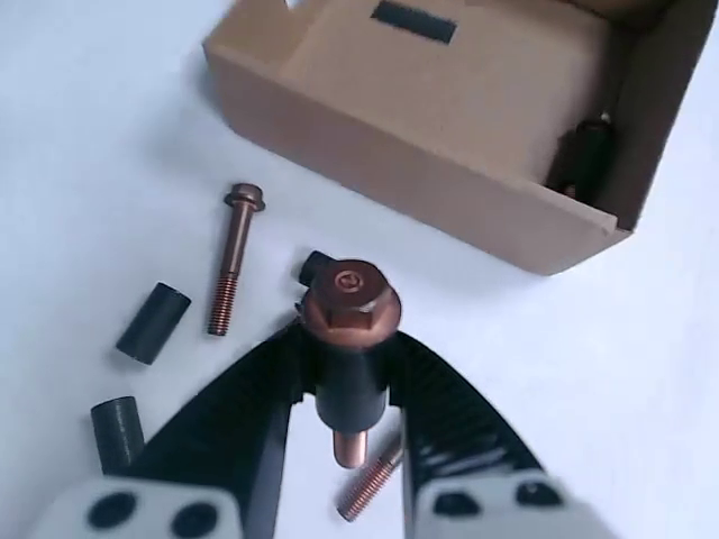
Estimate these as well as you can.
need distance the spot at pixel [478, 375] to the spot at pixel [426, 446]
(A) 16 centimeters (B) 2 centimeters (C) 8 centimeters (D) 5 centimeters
A

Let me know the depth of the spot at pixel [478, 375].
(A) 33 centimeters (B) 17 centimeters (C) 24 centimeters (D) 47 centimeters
C

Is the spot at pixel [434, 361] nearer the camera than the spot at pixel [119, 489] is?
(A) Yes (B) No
B

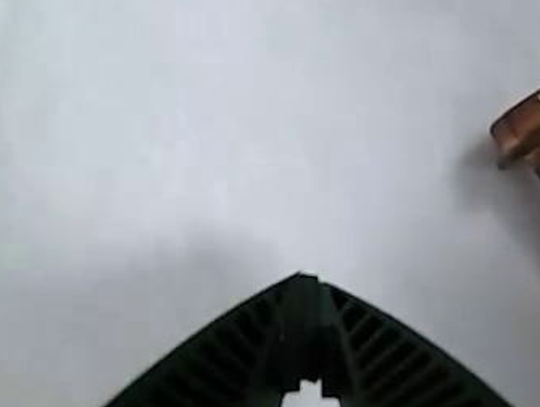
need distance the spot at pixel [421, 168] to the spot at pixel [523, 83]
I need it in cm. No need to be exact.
3 centimeters

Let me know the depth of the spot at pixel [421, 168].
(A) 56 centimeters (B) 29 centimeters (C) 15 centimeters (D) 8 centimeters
C

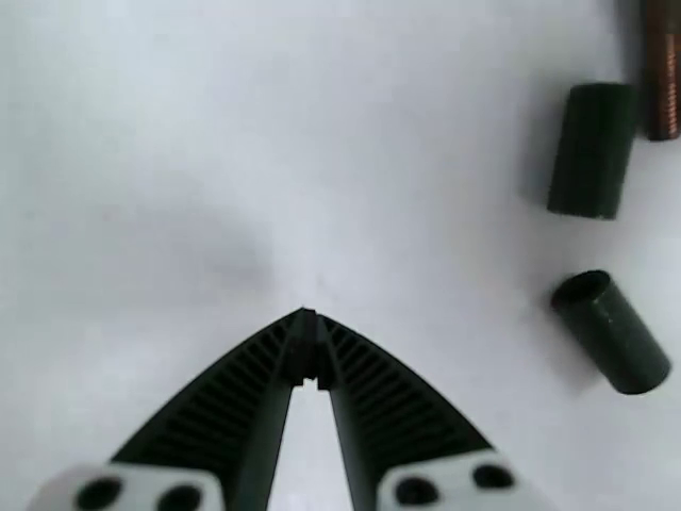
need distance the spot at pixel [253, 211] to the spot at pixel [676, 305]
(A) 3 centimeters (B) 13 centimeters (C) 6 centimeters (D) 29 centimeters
B

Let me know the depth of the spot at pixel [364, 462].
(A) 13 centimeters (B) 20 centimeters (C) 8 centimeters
C

